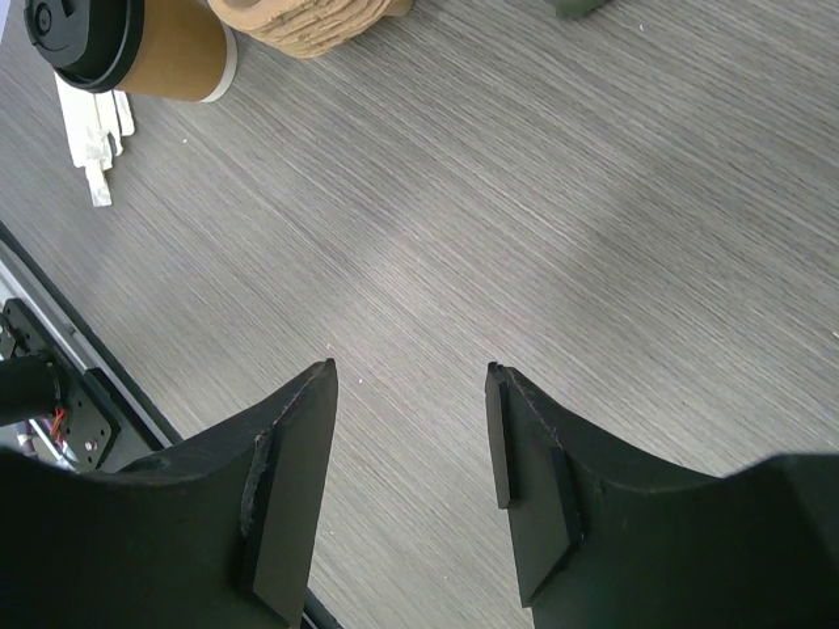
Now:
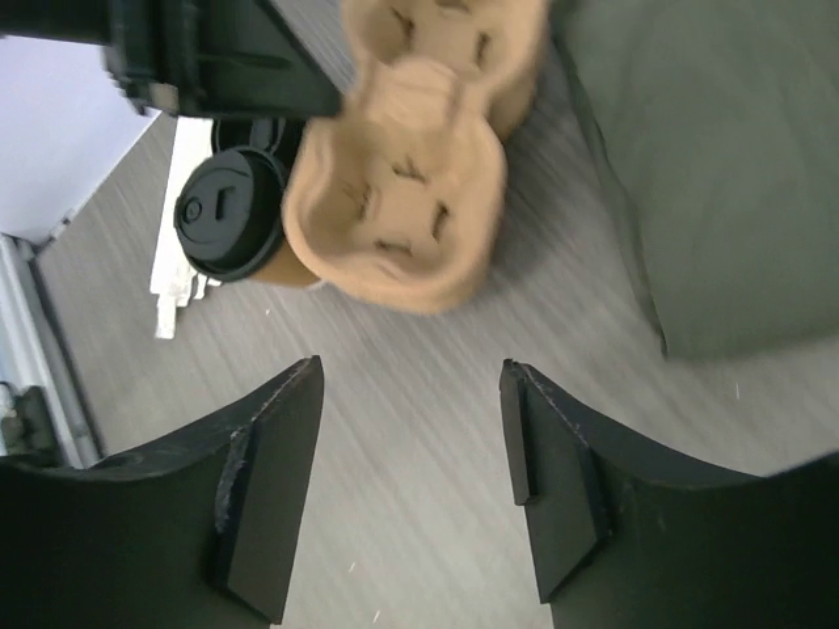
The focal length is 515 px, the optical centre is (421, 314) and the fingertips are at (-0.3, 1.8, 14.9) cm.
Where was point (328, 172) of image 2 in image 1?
out of view
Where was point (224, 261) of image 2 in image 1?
[92, 61]
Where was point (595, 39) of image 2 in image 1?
out of view
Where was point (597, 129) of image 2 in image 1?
out of view
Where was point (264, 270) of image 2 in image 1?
[138, 67]
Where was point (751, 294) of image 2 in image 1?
out of view
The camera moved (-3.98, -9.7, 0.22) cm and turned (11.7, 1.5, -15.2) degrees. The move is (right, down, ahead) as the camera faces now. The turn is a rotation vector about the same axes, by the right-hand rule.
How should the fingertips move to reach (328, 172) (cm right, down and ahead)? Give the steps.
Match in image 1: out of view, so can't triangulate
Depth ≈ 26.8 cm
Right of the camera = (x - centre x) × depth / focal length = (328 - 421) × 26.8 / 515 = -4.8 cm
Down from the camera = (y - centre y) × depth / focal length = (172 - 314) × 26.8 / 515 = -7.4 cm
From the fingertips = (right, down, depth) - fingertips = (-4.8, -7.4, 26.8) - (-0.3, 1.8, 14.9) = (-4.5, -9.2, 11.9) cm
If I closed now, would that point be between the fingertips? no
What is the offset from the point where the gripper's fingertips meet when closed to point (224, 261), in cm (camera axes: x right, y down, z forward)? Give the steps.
Match in image 1: (92, 61)
Lens distortion: small
Corrected for the turn = (92, 61) rotated by (-11.7, -1.5, 15.2) degrees = (162, 107)
Shift in y = 107 - 261 = -154 px
Pixels from centre = 107 - 314 = -207 px
Depth = (focal length × move down - pixels from centre × move ahead) / shift = (515 × (-9.7) - (-207) × 0.22) / (-154) = (-4995.5 - (-45.54)) / (-154) = -4949.96 / (-154) = 32.1 cm
Right of the camera = (x - centre x) × depth / focal length = (224 - 421) × 32.1 / 515 = -12.3 cm
Down from the camera = (y - centre y) × depth / focal length = (261 - 314) × 32.1 / 515 = -3.3 cm
From the fingertips = (right, down, depth) - fingertips = (-12.3, -3.3, 32.1) - (-0.3, 1.8, 14.9) = (-12.0, -5.1, 17.2) cm
If I closed now, would that point be between the fingertips? no
